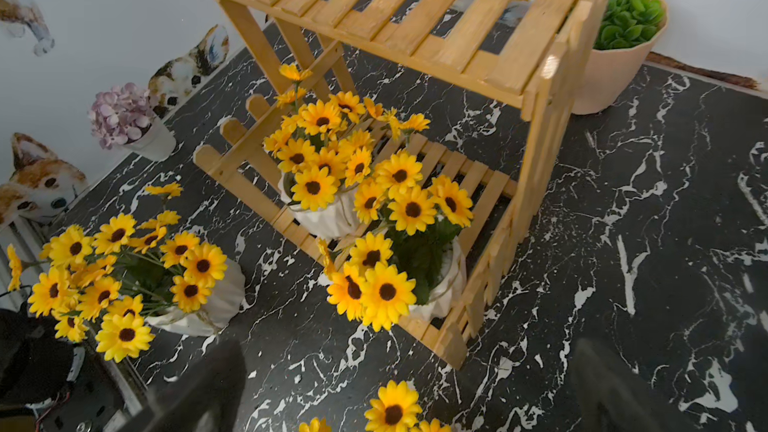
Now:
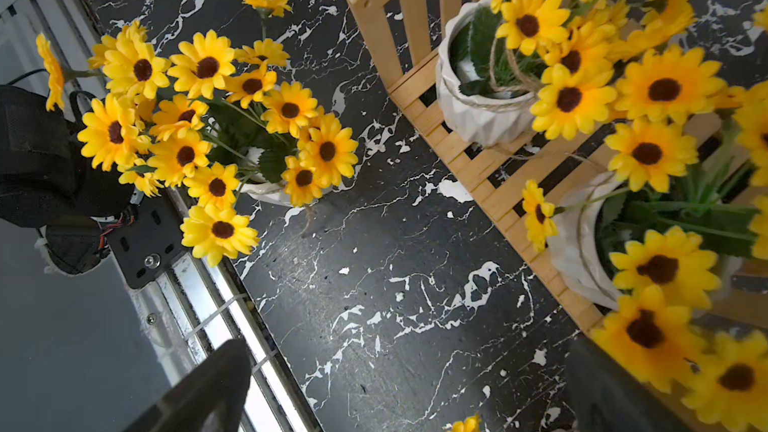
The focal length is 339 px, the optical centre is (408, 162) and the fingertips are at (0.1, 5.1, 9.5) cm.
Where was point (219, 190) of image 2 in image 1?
[128, 313]
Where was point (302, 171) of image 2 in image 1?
[189, 286]
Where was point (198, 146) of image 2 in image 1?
[112, 287]
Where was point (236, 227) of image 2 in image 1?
[138, 331]
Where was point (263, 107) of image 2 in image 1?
[161, 253]
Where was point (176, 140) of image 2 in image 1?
[96, 286]
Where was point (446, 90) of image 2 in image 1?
[289, 208]
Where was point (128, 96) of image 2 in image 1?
[65, 265]
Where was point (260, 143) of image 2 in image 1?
[166, 283]
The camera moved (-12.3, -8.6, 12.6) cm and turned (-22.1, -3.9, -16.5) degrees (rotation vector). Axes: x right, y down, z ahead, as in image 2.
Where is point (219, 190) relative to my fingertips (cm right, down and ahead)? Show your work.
In image 1: (128, 313)
Lens distortion: small, but non-square pixels can throw off triangulation
Depth by eye ≈ 21.6 cm
Right of the camera ≈ -12.0 cm
Down from the camera ≈ 1.6 cm
Offset = (right, down, depth) - fingertips = (-12.0, 1.6, 21.6) - (0.1, 5.1, 9.5) = (-12.1, -3.5, 12.1) cm
Between the fingers? no
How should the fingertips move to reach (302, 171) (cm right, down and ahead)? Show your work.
In image 1: (189, 286)
Lens distortion: small
With the camera's turn undone = (189, 286) rotated by (22.1, 3.9, 16.5) degrees = (220, 91)
Disparity in x = 220 - 302 = -82 px
Pixels from centre = 220 - 408 = -188 px
Depth = (focal length · move right - pixels from centre · move ahead) / disparity = (339 · (-12.3) - (-188) · 12.6) / (-82) = (-4169.7 - (-2368.8)) / (-82) = -1800.9 / (-82) = 22.0 cm
Right of the camera = (x - centre x) · depth / focal length = (302 - 408) · 22.0 / 339 = -6.9 cm
Down from the camera = (y - centre y) · depth / focal length = (171 - 162) · 22.0 / 339 = 0.6 cm
Offset = (right, down, depth) - fingertips = (-6.9, 0.6, 22.0) - (0.1, 5.1, 9.5) = (-7.0, -4.5, 12.5) cm
Between the fingers? no
